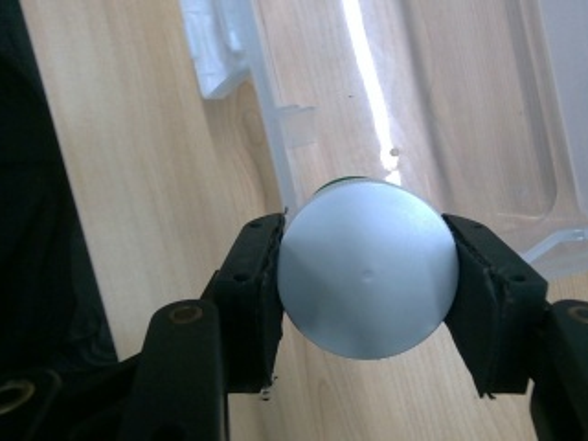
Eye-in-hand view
- If I'm looking through this camera, how far away is the surface at (x=230, y=114)? Tell me briefly.
- 27.5 cm, roughly.
- What's the depth of the surface at (x=526, y=346) in this frame? Tell me briefly.
- Somewhere near 6.9 cm.
- So how far away from us is the surface at (x=383, y=76) in this picture? Answer in a sentence.
- I'd estimate 26.8 cm.
- what depth is the surface at (x=539, y=206) at
Answer in a sentence.
- I'd say 26.5 cm.
